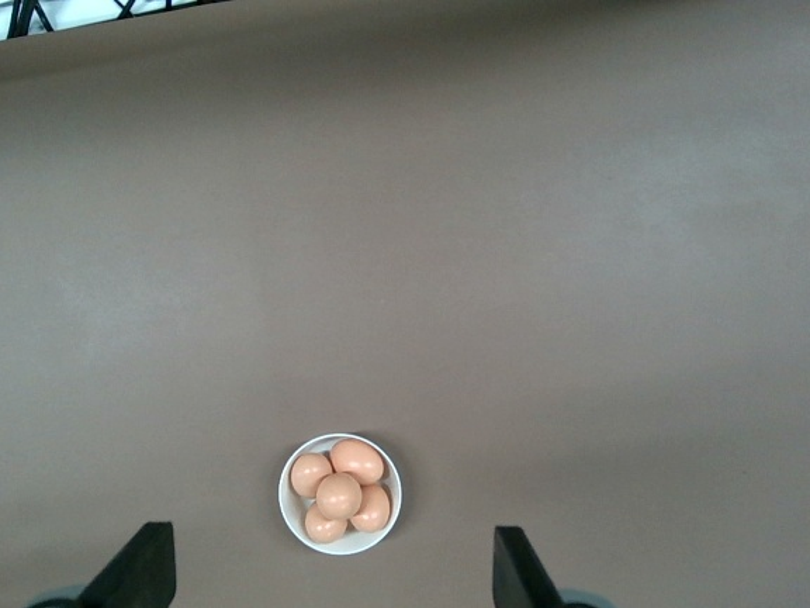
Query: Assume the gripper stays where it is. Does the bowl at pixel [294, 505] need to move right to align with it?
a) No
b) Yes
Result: b
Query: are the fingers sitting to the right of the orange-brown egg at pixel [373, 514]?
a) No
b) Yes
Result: a
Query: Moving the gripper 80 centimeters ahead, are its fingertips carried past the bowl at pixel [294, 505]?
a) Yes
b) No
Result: a
